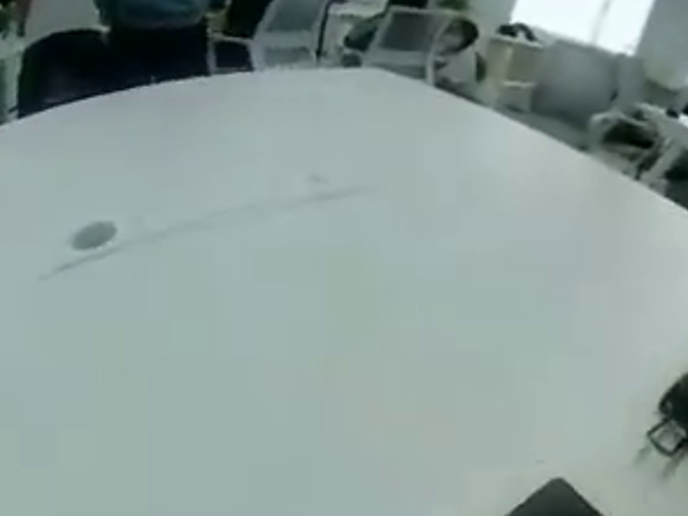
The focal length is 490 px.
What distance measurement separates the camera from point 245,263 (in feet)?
1.12

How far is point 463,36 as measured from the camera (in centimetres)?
323.9

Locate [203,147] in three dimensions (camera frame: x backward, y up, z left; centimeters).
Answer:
(-55.5, 13.2, 16.9)

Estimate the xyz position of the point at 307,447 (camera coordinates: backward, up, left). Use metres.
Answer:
(-0.213, -0.084, 0.019)

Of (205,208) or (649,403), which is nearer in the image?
(649,403)

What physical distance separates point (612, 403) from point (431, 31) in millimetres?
3192

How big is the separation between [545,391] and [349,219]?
221mm

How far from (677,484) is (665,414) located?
51mm

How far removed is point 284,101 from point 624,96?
89.53 inches

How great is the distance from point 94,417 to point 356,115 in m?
0.60

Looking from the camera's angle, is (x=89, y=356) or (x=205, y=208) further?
(x=205, y=208)

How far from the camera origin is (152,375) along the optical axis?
0.24 m

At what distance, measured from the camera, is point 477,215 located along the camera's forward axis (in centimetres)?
45.1

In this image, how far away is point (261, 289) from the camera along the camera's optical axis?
31.8 centimetres

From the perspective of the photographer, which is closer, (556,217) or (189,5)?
(556,217)

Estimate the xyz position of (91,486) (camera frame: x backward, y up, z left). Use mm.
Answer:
(-184, -91, 121)

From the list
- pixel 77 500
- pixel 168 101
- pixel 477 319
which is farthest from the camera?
pixel 168 101

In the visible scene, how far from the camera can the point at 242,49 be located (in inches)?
95.93

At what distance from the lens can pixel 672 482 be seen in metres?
0.20

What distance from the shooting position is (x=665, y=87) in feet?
11.34

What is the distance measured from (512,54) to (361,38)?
1521mm

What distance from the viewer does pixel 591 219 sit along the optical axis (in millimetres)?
490

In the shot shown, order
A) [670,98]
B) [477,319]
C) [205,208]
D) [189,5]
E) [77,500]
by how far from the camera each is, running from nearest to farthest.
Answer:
[77,500], [477,319], [205,208], [189,5], [670,98]
